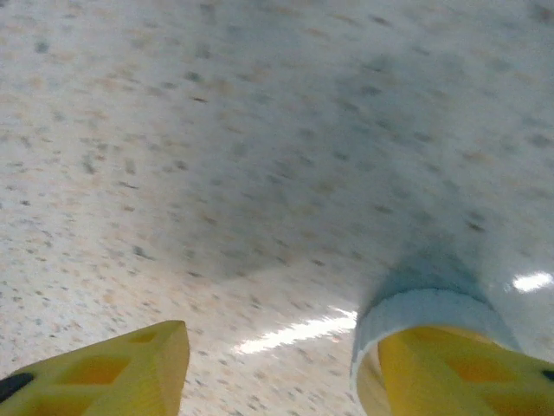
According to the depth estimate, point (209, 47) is 9 cm from the camera.
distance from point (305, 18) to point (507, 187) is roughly 6 cm
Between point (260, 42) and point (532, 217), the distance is 8 cm.
